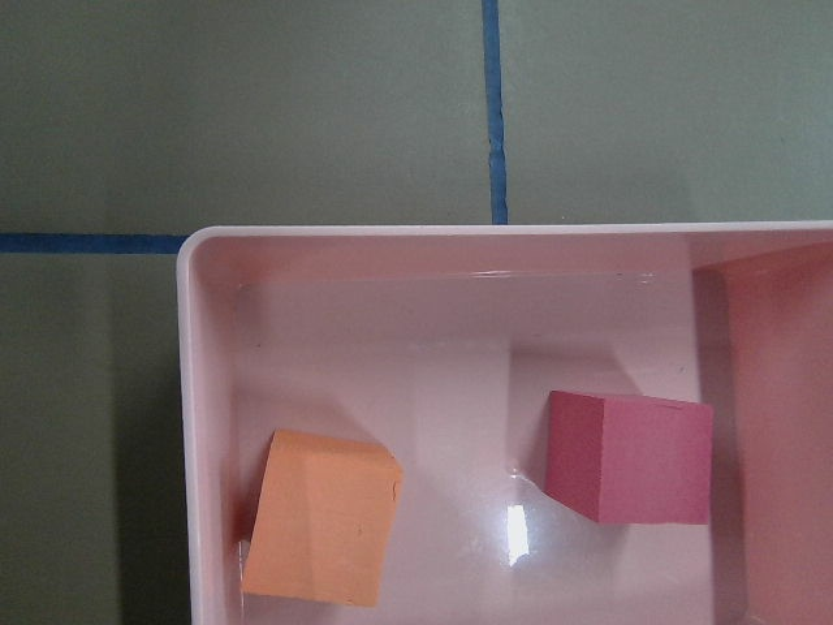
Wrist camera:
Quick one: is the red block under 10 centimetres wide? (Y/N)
Y.
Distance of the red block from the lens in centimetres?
30.1
